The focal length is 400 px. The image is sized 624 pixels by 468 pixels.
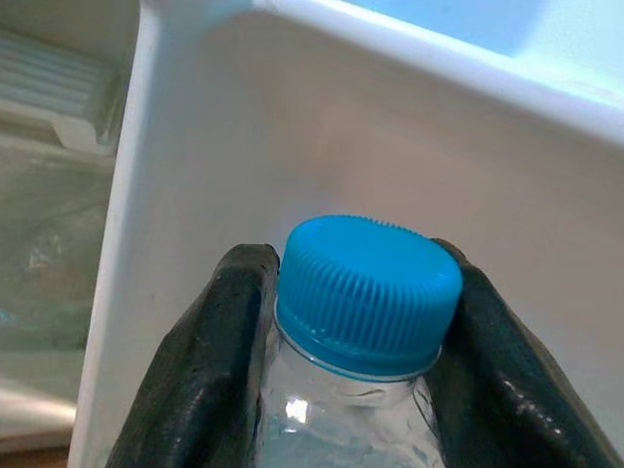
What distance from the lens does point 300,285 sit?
0.065 m

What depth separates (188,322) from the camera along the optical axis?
0.214ft

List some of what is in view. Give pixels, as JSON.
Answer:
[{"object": "clear bottle", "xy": [336, 433]}]

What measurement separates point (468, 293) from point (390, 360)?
0.020m

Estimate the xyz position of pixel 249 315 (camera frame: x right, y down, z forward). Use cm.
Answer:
(-1.0, 1.3, 6.5)

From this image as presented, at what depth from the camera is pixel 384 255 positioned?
67 mm

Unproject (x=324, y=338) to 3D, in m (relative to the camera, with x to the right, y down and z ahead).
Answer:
(0.002, 0.016, 0.062)

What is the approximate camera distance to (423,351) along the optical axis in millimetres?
64

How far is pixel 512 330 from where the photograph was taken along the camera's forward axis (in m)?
0.065

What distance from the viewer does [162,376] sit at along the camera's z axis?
0.198 ft

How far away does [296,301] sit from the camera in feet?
0.216

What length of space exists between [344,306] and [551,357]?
0.035 meters

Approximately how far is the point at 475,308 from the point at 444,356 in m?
0.011

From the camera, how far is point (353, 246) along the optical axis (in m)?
0.068
